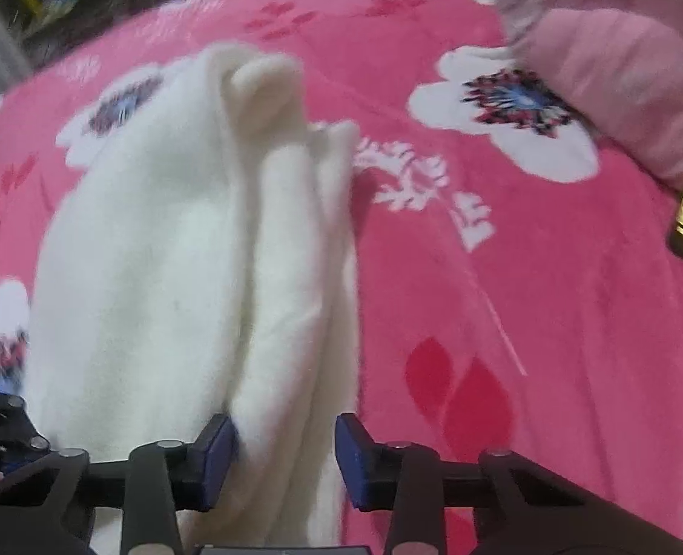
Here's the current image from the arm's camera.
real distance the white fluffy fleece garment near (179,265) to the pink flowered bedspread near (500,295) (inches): 7.0
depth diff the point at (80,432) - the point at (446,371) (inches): -2.4
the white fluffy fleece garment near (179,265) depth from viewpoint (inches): 7.7
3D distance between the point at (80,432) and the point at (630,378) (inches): 11.1
